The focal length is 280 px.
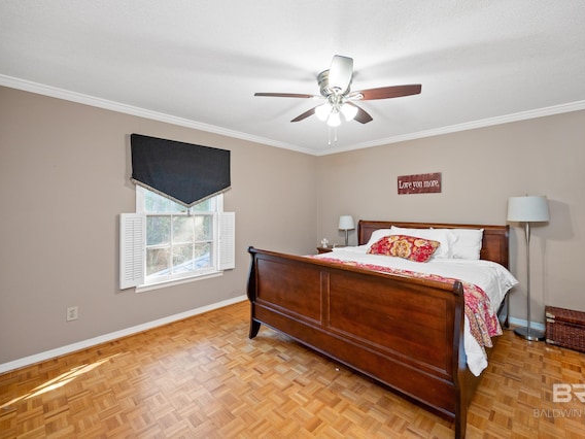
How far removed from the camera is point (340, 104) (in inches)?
81.4

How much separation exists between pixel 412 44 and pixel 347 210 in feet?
9.90

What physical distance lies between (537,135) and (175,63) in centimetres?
358

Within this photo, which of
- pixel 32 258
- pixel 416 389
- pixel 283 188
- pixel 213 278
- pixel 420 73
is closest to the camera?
pixel 416 389

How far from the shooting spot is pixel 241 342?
2782mm

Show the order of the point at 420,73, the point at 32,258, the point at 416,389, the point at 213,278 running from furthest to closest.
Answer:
1. the point at 213,278
2. the point at 32,258
3. the point at 420,73
4. the point at 416,389

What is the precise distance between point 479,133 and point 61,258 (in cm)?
461

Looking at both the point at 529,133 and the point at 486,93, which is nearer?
the point at 486,93

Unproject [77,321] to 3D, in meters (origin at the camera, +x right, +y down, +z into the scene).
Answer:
(-2.03, 0.96, 2.73)

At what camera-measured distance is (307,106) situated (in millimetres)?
2868

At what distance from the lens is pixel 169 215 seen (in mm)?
3344

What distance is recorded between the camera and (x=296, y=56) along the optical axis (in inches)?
75.6

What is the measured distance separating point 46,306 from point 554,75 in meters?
4.72

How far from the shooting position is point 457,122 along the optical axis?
10.5 ft

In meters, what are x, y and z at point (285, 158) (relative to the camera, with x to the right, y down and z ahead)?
(-0.09, -1.00, 4.50)

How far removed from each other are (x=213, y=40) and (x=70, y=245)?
7.45ft

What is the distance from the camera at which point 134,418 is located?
5.97 feet

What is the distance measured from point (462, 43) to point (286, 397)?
267cm

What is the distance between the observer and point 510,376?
6.84 feet

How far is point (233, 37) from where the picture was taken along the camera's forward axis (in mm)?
1750

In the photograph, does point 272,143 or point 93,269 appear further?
point 272,143

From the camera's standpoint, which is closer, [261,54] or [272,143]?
[261,54]

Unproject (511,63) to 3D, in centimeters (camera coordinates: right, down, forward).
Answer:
(161, -114, 193)
